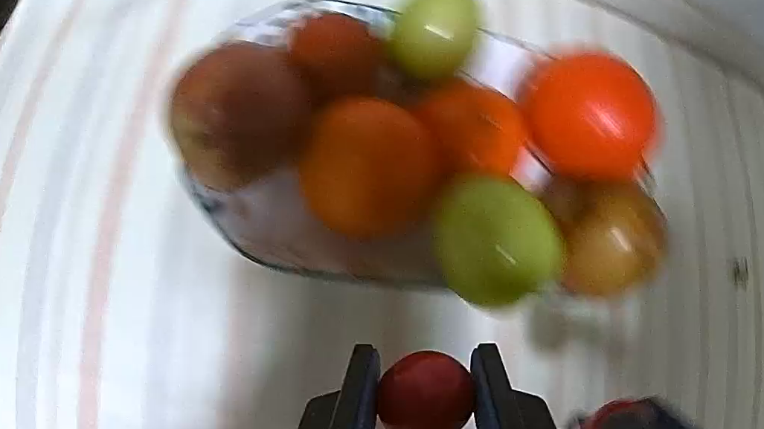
Which way should I slide the picture under the crop box to centre the green fruit located at (497, 239), left or right?
Left.
Suppose the small dark red fruit located at (426, 399) and the orange fruit located at (370, 165) were aligned directly in front of the lens, one behind the other. Which would hide the other, the orange fruit located at (370, 165) or the small dark red fruit located at (426, 399)?
The small dark red fruit.
Pulled directly away from the camera, would the green fruit located at (497, 239) lead the way ahead of the small dark red fruit located at (426, 399)?
Yes.
A crop window is centered on the green fruit located at (497, 239). To re-center it on the orange fruit located at (370, 165), which way should it slide, left or right?
Left.
